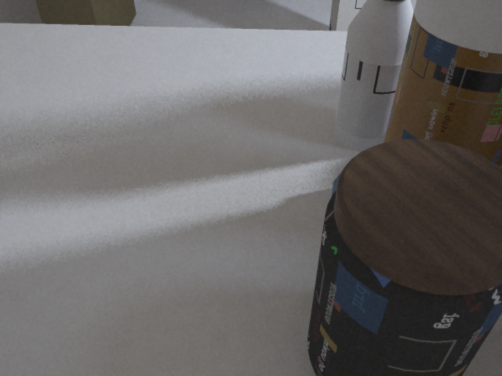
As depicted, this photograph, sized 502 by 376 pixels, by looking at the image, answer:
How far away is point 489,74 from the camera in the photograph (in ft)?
0.790

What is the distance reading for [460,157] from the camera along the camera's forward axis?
0.212m

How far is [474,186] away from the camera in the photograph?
19.9cm

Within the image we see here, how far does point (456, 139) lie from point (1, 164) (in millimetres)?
348

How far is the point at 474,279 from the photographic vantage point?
170 millimetres

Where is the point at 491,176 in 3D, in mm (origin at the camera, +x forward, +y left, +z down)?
(203, -99, -5)

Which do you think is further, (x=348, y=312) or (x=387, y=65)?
(x=387, y=65)

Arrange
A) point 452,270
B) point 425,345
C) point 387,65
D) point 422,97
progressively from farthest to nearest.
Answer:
point 387,65, point 422,97, point 425,345, point 452,270

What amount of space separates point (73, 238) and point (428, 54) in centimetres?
26.0

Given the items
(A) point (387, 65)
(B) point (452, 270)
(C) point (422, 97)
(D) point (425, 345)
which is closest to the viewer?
(B) point (452, 270)

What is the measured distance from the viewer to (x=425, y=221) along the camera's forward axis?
185 millimetres

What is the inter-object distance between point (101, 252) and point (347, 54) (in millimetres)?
233

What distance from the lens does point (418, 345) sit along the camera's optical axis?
19.5 centimetres

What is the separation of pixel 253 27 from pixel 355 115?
171.7cm

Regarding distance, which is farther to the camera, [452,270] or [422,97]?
[422,97]

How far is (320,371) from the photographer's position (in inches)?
10.21

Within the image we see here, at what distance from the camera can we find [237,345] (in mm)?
287

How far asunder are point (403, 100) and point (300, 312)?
0.142m

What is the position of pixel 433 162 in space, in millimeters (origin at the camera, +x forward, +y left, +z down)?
(209, -78, -11)

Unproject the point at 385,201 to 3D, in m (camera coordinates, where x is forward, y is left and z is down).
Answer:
(0.192, -0.053, 0.005)

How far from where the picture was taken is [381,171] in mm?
205

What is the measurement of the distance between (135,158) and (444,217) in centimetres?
28.5
